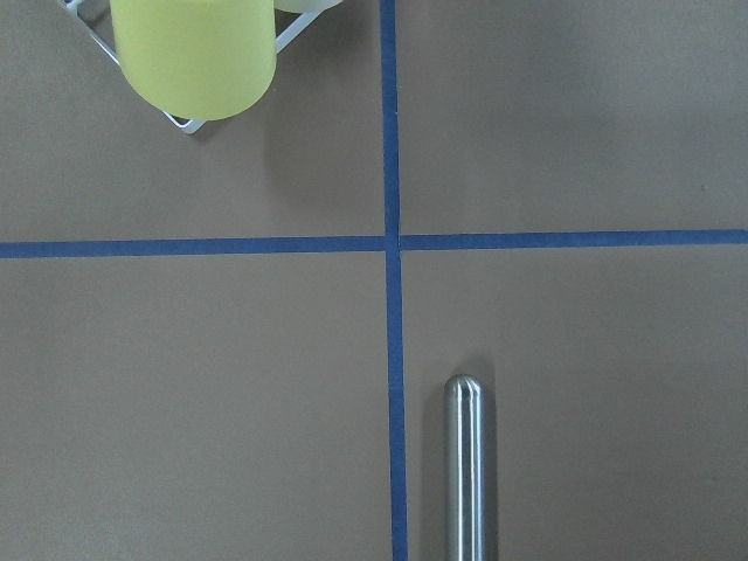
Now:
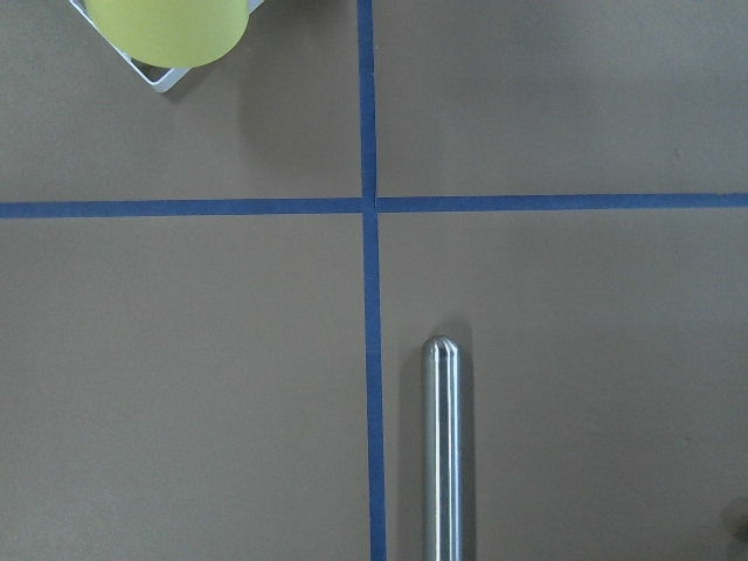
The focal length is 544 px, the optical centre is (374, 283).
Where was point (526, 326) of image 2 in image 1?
[549, 364]
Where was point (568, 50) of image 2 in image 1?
[592, 87]
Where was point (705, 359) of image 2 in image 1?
[732, 398]
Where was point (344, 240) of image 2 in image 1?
[367, 278]
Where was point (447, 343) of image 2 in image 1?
[469, 382]
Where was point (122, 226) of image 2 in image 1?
[150, 264]
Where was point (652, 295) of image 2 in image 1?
[678, 333]
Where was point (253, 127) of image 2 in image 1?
[278, 167]
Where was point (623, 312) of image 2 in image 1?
[648, 350]
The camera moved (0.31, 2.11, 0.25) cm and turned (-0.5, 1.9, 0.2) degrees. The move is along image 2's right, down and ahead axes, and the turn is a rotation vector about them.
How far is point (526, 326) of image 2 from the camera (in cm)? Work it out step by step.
In image 1: (549, 364)
Lens distortion: small
Corrected for the turn = (549, 364) rotated by (0.5, -1.9, -0.2) degrees = (529, 358)
Shift in y = 358 − 326 = 32 px
Pixels from centre = 358 − 283 = 75 px
Depth = (focal length × move down − pixels from centre × move ahead) ÷ shift = (544 × 2.11 − 75 × 0.25) ÷ 32 = (1147.84 − 18.75) ÷ 32 = 1129.09 ÷ 32 = 35.3 cm
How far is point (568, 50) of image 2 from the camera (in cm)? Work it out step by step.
In image 1: (592, 87)
Lens distortion: small
Corrected for the turn = (592, 87) rotated by (0.5, -1.9, -0.2) degrees = (571, 83)
Shift in y = 83 − 50 = 33 px
Pixels from centre = 83 − 283 = -200 px
Depth = (focal length × move down − pixels from centre × move ahead) ÷ shift = (544 × 2.11 − (-200) × 0.25) ÷ 33 = (1147.84 − (-50)) ÷ 33 = 1197.84 ÷ 33 = 36.3 cm
